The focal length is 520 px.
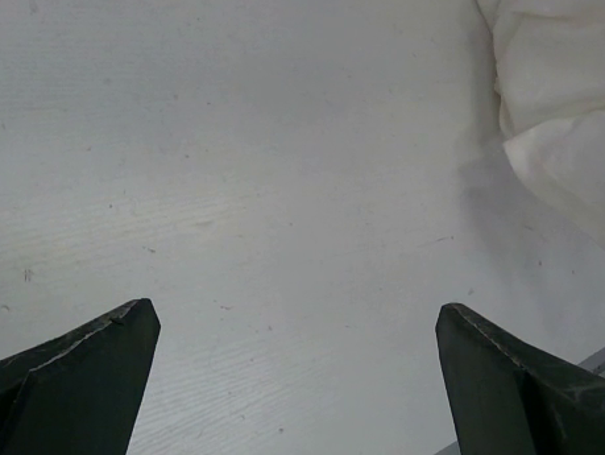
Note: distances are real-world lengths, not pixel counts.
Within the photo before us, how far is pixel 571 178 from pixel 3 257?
384mm

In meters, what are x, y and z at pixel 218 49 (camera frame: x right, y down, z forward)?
(-0.056, -0.119, 0.353)

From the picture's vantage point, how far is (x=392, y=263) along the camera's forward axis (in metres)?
0.40

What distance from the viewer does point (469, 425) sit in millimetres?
116

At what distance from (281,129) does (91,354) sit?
0.28m

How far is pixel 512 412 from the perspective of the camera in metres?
0.09

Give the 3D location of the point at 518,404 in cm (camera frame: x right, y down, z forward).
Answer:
(3.8, 3.1, 8.8)

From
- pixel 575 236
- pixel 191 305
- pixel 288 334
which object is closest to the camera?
pixel 191 305

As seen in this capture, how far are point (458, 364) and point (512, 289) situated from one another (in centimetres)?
36.7

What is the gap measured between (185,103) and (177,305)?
0.13 meters

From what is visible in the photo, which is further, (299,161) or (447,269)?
(447,269)

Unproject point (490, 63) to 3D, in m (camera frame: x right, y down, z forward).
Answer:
(0.181, -0.157, 0.500)

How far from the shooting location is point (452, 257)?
1.408ft

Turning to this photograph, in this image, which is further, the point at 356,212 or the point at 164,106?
the point at 356,212

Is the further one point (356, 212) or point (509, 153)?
point (509, 153)

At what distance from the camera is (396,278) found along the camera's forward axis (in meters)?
0.40

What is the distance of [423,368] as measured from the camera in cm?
39.4

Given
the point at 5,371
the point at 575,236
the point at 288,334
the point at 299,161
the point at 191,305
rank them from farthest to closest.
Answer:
the point at 575,236 > the point at 299,161 > the point at 288,334 > the point at 191,305 > the point at 5,371

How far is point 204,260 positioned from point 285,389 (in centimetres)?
9.9

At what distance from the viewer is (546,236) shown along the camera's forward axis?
49.8 centimetres

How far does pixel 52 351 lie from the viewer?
104 mm

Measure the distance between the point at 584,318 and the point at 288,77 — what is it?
37.9 centimetres

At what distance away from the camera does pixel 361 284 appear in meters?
0.38
